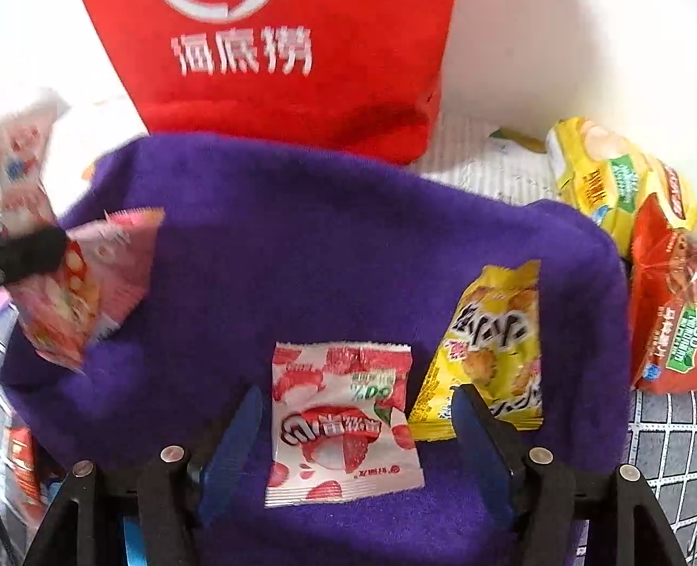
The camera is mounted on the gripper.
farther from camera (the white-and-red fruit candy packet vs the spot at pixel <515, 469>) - the white-and-red fruit candy packet
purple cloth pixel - <323, 237>
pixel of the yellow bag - <614, 178>
